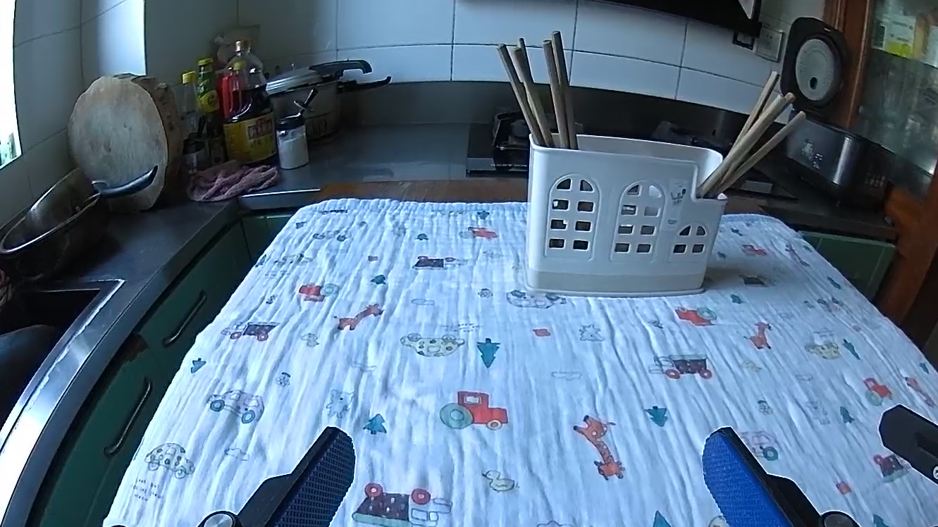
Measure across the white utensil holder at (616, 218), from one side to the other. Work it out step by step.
Physical size ≈ 15.9 cm
Edge pixels: (624, 296), (629, 138)
Size in the image = √((629 - 624)² + (296 - 138)²) = 158 px
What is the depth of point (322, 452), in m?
0.089
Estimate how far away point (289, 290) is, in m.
0.399
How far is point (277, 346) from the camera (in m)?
0.324
